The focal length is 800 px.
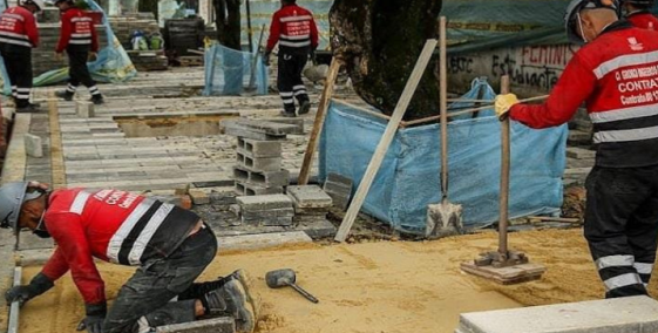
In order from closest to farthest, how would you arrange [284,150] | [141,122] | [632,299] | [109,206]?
1. [632,299]
2. [109,206]
3. [284,150]
4. [141,122]

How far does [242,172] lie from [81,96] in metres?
8.32

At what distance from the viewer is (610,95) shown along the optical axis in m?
4.25

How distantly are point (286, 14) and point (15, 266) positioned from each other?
7.68 metres

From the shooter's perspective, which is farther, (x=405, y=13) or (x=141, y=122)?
(x=141, y=122)

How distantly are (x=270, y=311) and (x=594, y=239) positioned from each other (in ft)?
6.25

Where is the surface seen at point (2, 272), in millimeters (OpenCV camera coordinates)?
(-2180, 710, 5290)

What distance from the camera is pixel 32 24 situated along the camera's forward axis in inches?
473

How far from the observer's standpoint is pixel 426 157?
21.7ft

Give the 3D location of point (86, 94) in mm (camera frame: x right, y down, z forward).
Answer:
(-4636, -1377, 15145)

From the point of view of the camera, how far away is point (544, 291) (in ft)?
17.5

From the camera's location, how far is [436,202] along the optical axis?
671 centimetres

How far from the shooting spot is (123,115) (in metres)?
12.0

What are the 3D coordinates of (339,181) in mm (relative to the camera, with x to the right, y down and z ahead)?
(96, 135, 7410)

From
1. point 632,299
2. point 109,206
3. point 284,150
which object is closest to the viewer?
point 632,299

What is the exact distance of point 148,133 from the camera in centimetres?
1189

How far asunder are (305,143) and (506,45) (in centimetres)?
514

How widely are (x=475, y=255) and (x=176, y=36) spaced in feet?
63.4

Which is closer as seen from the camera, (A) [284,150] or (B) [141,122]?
(A) [284,150]

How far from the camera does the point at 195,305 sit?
4.63 metres

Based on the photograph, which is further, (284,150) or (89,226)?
(284,150)

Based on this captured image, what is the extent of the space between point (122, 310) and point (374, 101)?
4.82 m

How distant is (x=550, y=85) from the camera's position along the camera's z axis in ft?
42.0
